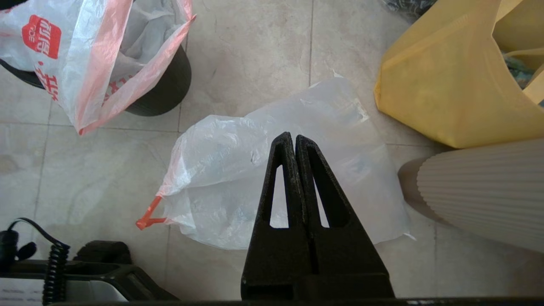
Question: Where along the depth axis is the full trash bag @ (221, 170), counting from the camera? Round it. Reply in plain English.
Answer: The depth is 40 cm.

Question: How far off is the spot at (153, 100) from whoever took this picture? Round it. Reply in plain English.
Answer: The camera is 54 cm from the spot at (153, 100).

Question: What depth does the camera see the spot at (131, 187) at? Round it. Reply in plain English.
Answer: The camera is 63 cm from the spot at (131, 187).

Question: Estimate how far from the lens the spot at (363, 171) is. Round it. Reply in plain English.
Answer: Somewhere near 59 cm.

